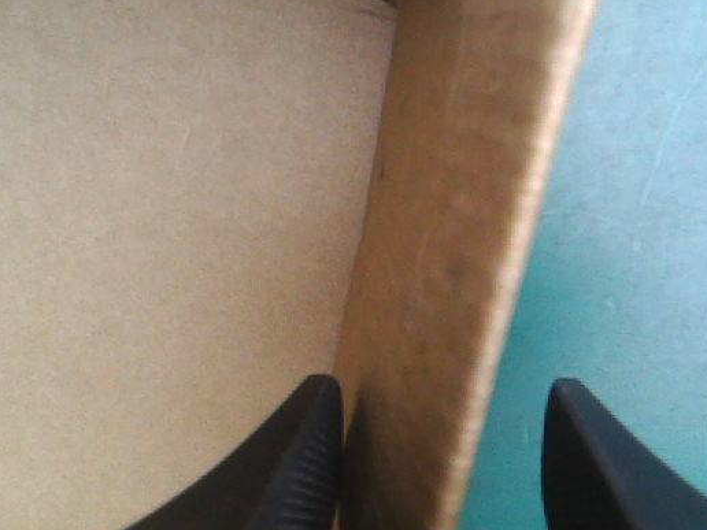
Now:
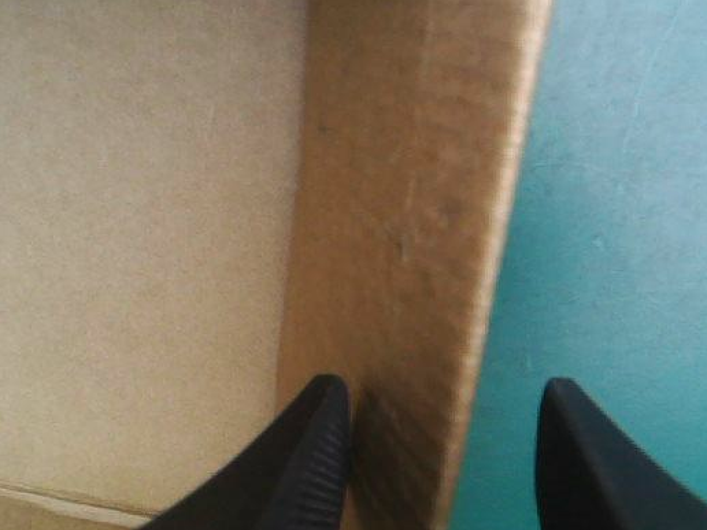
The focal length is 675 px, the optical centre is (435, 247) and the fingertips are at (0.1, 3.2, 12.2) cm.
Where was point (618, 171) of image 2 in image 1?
[635, 226]
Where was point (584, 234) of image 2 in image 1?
[594, 293]
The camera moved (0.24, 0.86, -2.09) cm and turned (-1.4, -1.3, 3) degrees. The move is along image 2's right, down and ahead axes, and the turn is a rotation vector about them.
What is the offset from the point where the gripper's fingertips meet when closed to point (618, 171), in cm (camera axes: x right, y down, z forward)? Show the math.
Same point in image 1: (635, 226)
Lens distortion: small
Corrected for the turn = (635, 226) rotated by (1.4, 1.3, -3) degrees = (650, 198)
Disparity in x = 650 - 618 = 32 px
Pixels from centre = 650 - 435 = 215 px
Depth = (focal length * move right - pixels from centre * move ahead) / disparity = (675 * 0.24 - 215 * (-2.09)) / 32 = (162 - (-449.35)) / 32 = 611.35 / 32 = 19.1 cm
Right of the camera = (x - centre x) * depth / focal length = (618 - 435) * 19.1 / 675 = 5.2 cm
Down from the camera = (y - centre y) * depth / focal length = (171 - 247) * 19.1 / 675 = -2.2 cm
From the fingertips = (right, down, depth) - fingertips = (5.2, -2.2, 19.1) - (0.1, 3.2, 12.2) = (5.1, -5.4, 6.9) cm
Would closing now pinch that exact spot? no
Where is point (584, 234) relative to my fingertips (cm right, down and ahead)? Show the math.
Same point in image 1: (594, 293)
Lens distortion: small
Corrected for the turn = (594, 293) rotated by (1.4, 1.3, -3) degrees = (612, 268)
Disparity in y = 268 - 234 = 34 px
Pixels from centre = 268 - 247 = 21 px
Depth = (focal length * move down - pixels from centre * move ahead) / disparity = (675 * 0.86 - 21 * (-2.09)) / 34 = (580.5 - (-43.89)) / 34 = 624.39 / 34 = 18.4 cm
Right of the camera = (x - centre x) * depth / focal length = (584 - 435) * 18.4 / 675 = 4.1 cm
Down from the camera = (y - centre y) * depth / focal length = (234 - 247) * 18.4 / 675 = -0.4 cm
From the fingertips = (right, down, depth) - fingertips = (4.1, -0.4, 18.4) - (0.1, 3.2, 12.2) = (4.0, -3.6, 6.2) cm
Would closing now pinch that exact spot? no
